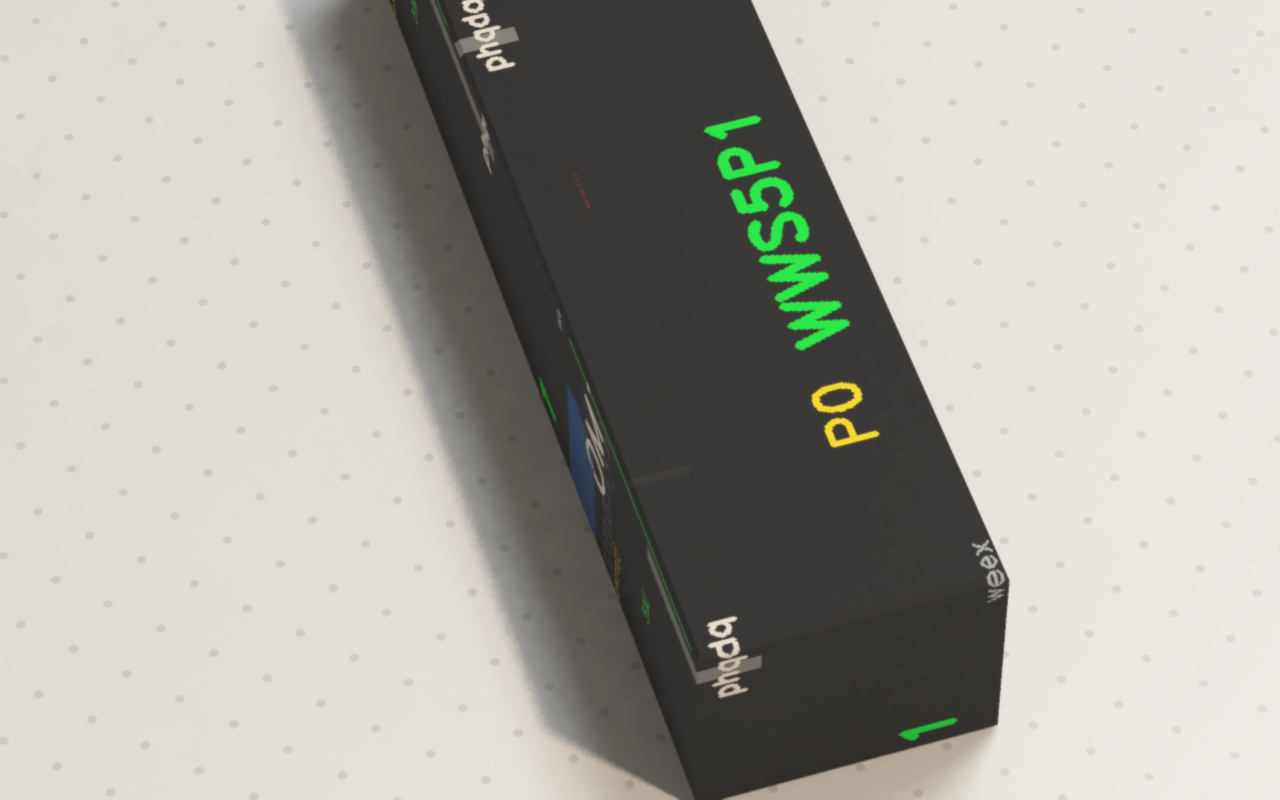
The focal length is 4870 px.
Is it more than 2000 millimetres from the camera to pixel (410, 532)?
no

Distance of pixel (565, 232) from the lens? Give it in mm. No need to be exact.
780

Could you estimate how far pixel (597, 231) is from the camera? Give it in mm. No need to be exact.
780

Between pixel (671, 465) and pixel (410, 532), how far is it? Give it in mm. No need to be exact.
61

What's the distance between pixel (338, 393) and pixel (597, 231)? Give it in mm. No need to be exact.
60

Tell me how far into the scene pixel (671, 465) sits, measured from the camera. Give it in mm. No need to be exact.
750

